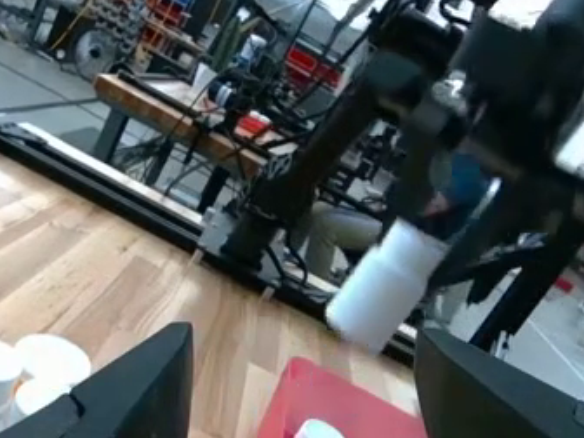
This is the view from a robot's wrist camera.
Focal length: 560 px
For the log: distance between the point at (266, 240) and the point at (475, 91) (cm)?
Approximately 51.0cm.
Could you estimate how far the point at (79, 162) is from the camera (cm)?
Approximately 80.7cm.
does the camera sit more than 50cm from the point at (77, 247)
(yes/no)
Yes.
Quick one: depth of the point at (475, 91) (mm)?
Approximately 291mm.
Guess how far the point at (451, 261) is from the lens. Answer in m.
Approximately 0.322m.
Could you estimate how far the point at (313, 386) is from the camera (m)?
Approximately 0.484m.
